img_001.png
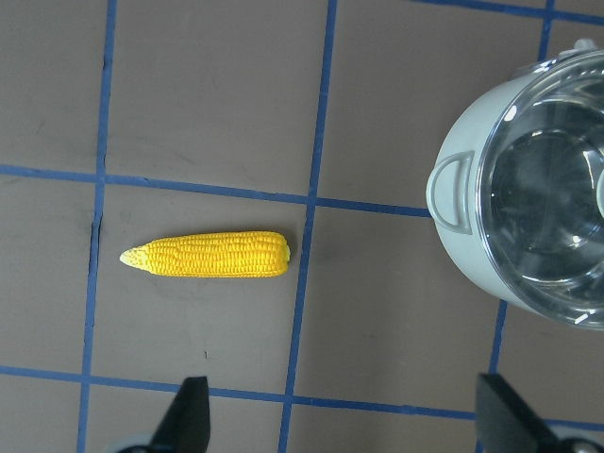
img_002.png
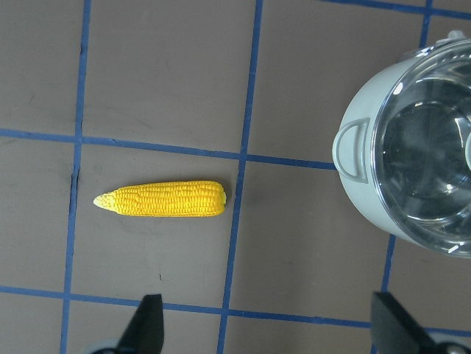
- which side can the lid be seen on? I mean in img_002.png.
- right
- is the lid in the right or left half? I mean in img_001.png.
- right
